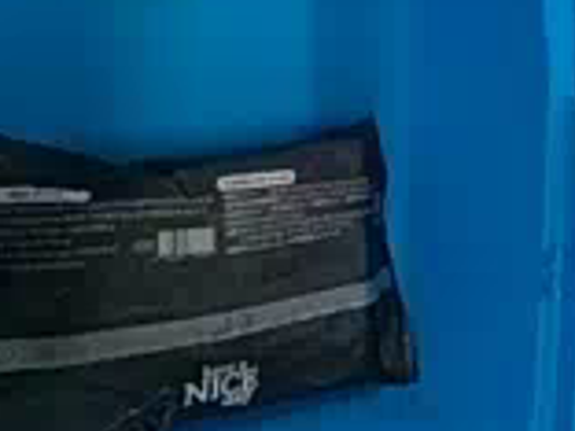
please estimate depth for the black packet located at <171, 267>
The depth of the black packet located at <171, 267> is 0.223 metres.
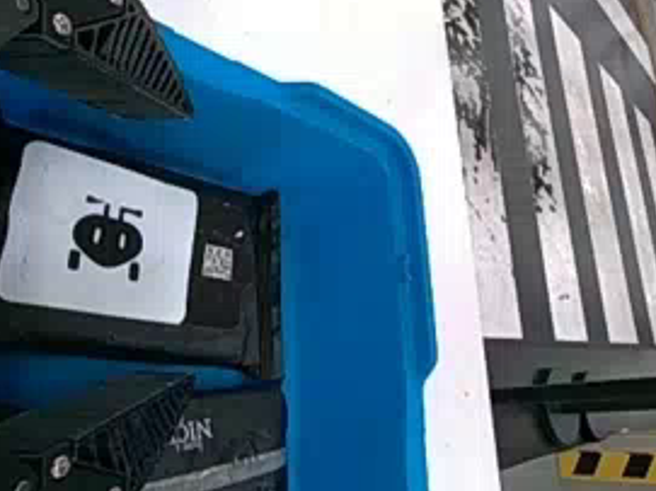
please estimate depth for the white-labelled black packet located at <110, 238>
The depth of the white-labelled black packet located at <110, 238> is 0.205 metres.
